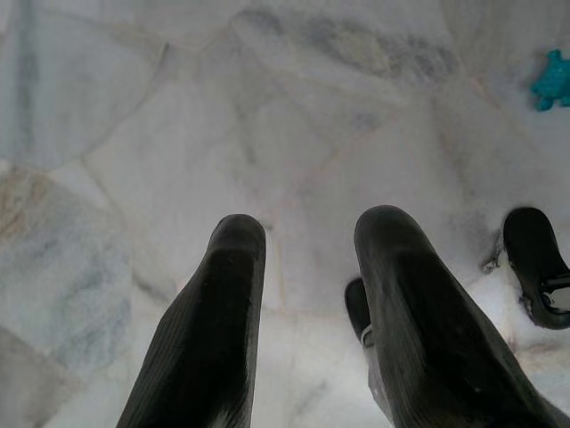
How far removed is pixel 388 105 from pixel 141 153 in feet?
1.485

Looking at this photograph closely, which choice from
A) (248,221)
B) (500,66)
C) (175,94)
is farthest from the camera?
(175,94)

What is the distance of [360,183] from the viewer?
2.050 ft

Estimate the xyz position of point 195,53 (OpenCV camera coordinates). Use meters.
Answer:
(-0.168, -0.297, 0.666)

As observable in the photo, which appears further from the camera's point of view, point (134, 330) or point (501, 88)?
point (134, 330)

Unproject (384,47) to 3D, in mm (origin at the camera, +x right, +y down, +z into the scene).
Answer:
(164, -284, 616)

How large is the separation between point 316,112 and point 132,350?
55.3 cm

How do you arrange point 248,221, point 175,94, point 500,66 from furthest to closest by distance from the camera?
1. point 175,94
2. point 500,66
3. point 248,221

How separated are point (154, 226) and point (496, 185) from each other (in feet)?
1.959

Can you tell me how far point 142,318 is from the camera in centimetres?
68.2

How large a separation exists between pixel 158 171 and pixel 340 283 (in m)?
0.386

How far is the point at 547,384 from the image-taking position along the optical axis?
1.920 feet

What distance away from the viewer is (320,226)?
2.086 feet

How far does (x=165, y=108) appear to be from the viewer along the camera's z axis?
0.673 m

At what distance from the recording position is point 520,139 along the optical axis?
58.6 cm

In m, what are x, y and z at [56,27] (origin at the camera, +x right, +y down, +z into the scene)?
(-0.462, -0.377, 0.728)

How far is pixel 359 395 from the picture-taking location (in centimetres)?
63.1

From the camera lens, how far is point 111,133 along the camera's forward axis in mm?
687

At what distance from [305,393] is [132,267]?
389 mm

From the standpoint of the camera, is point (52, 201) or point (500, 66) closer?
point (500, 66)

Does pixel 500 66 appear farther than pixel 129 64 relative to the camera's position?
No

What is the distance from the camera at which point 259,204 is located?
2.135ft

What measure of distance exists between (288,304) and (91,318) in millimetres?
381
